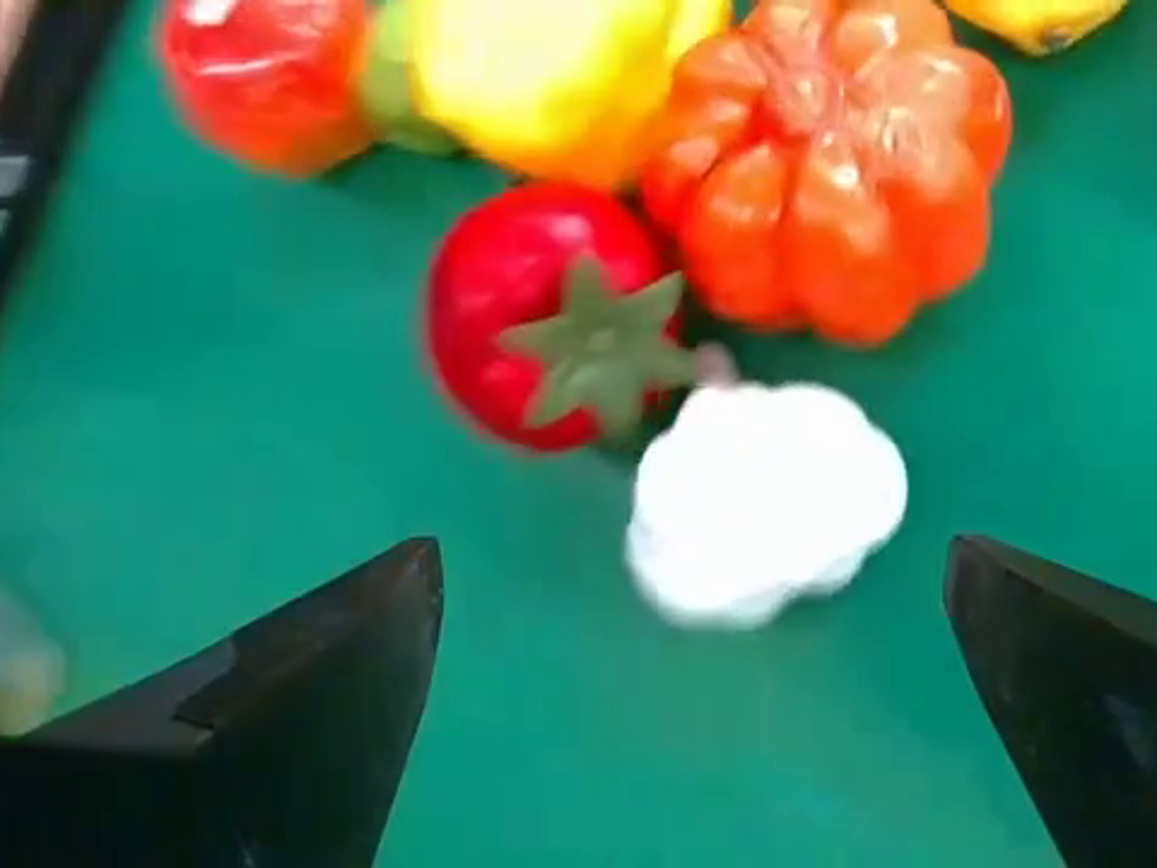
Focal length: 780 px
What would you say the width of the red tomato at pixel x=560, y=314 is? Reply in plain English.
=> 0.06 meters or so.
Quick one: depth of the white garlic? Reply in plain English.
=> 0.17 meters from the camera.
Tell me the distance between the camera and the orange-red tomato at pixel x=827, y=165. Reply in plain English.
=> I'd say 0.16 meters.
